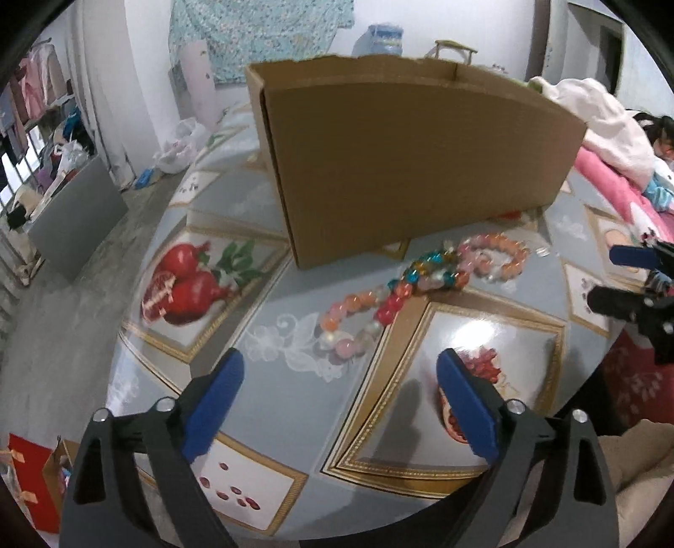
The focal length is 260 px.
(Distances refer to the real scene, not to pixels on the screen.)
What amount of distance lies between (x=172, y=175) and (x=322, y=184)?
154.1 centimetres

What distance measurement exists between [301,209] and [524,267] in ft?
0.546

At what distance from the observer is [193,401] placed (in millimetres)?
70

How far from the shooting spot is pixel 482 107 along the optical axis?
0.323 ft

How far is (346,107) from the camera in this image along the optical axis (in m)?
0.088

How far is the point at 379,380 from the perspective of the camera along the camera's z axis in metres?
0.124

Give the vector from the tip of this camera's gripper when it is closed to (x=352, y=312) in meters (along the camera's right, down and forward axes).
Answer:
(0.009, -0.019, 0.015)

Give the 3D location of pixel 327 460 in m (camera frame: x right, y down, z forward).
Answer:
(-0.004, 0.084, 0.103)

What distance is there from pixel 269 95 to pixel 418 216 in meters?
0.118

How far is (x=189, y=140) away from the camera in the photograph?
3.810 feet

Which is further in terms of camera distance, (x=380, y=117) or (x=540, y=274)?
(x=540, y=274)

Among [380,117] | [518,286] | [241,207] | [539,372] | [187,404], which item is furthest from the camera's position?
[241,207]

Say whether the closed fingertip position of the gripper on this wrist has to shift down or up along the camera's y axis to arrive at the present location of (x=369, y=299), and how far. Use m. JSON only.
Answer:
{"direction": "up", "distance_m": 0.026}

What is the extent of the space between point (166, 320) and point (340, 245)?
0.126 metres

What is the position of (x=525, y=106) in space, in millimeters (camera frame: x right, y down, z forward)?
(117, -110, 100)

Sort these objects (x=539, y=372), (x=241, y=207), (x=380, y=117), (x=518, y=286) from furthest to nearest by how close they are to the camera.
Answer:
(x=241, y=207)
(x=518, y=286)
(x=539, y=372)
(x=380, y=117)

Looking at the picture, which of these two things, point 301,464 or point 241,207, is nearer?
point 301,464

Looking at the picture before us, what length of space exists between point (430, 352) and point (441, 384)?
28 millimetres

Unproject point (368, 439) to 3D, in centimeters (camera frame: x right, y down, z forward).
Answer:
(1.5, 7.5, 10.8)

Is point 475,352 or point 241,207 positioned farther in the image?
point 241,207

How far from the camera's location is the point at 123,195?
1.141 m

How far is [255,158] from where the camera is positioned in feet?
0.861

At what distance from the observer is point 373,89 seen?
0.274 ft

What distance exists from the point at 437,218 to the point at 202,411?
173 millimetres

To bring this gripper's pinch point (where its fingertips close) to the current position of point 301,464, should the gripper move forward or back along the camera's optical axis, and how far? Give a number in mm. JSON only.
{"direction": "back", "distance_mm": 28}

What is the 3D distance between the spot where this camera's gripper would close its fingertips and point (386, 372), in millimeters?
28

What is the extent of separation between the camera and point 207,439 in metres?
0.068
